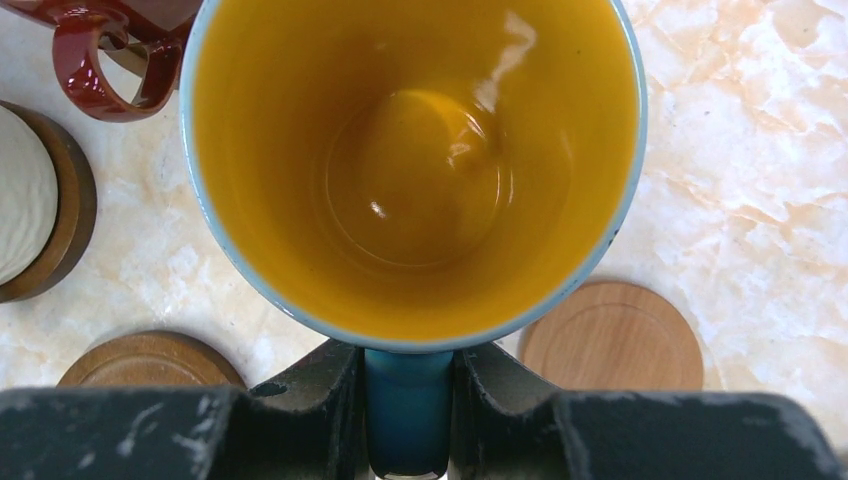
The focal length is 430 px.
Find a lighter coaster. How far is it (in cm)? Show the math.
Pixel: (612, 335)
Opposite edges: (522, 335), (694, 335)
Size in the image = 694 - 522 = 172 px
True size ≈ 8.4 cm
Depth = focal length × true size / size in the image = 430 × 8.4 / 172 = 21.0 cm
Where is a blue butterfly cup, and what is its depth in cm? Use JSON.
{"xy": [410, 170], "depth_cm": 14.9}
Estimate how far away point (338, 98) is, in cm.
13.0
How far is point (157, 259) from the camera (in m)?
0.231
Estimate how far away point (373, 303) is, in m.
0.100
